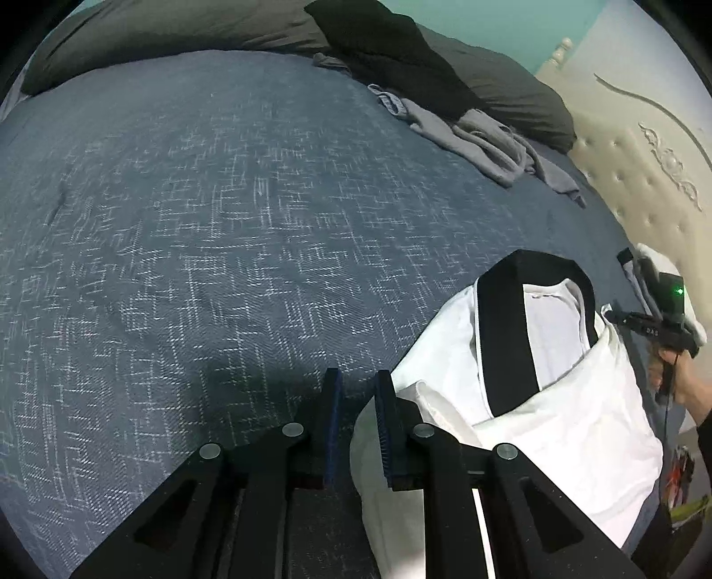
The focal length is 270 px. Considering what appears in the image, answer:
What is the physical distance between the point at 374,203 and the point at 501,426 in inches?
7.04

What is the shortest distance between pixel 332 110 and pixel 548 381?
36.8 cm

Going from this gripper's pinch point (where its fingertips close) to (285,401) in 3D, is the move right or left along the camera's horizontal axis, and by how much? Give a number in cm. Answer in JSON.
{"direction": "left", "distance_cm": 3.0}

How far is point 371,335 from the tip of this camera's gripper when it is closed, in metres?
0.026

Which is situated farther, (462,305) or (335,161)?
(335,161)

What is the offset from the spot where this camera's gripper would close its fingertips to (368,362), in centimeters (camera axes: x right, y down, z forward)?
(0.7, -0.5, 0.7)

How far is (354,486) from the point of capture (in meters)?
0.105

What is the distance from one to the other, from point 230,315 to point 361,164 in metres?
0.180

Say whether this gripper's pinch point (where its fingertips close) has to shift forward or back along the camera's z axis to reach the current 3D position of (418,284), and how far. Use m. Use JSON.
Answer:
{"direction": "forward", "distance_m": 0.044}

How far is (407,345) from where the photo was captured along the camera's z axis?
0.151m

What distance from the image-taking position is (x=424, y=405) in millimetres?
121

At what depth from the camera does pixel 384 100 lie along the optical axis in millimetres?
354

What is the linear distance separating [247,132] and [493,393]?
0.284 m

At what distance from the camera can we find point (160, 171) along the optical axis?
150mm

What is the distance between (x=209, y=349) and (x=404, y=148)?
11.42 inches

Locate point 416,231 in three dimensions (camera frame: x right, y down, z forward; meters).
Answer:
(0.047, -0.055, 0.202)

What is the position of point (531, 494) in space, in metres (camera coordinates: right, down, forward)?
(0.046, 0.049, 0.047)

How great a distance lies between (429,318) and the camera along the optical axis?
0.165 meters

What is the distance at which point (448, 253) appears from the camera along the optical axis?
203 mm

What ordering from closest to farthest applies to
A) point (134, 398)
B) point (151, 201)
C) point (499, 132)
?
point (134, 398), point (151, 201), point (499, 132)

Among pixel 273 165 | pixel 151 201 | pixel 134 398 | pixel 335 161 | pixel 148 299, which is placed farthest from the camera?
pixel 335 161

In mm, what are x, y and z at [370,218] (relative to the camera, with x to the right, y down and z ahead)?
(12, -62, 192)

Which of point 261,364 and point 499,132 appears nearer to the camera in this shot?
point 261,364

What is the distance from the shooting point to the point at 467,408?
140 millimetres

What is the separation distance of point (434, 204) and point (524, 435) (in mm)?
202

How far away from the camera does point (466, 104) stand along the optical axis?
14.96 inches
